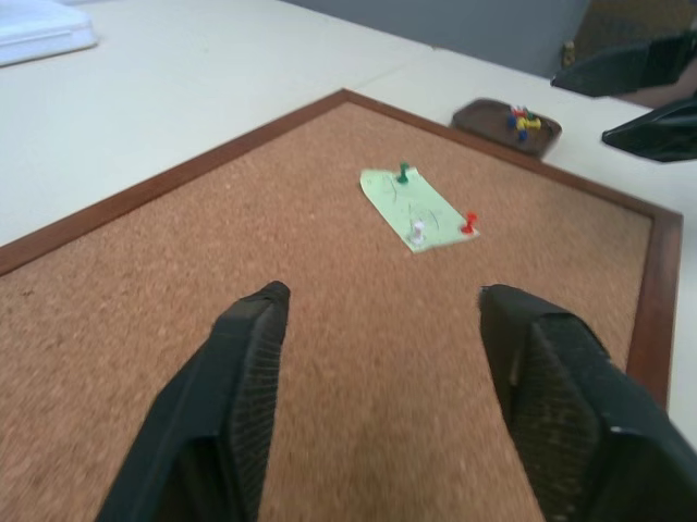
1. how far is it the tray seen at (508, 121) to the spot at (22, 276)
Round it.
39 centimetres.
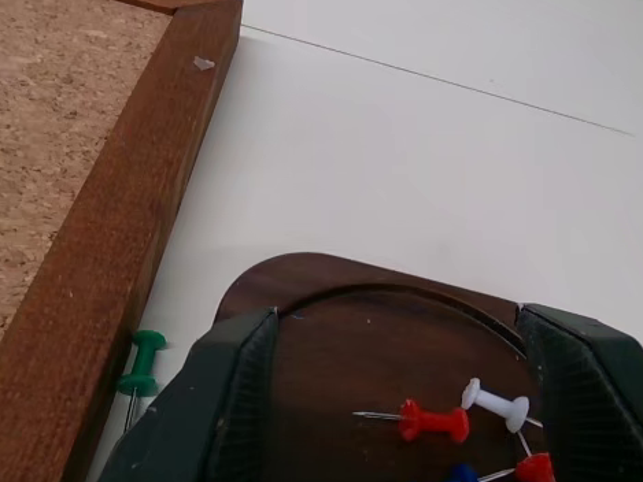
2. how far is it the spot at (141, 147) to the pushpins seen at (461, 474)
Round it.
10 centimetres.
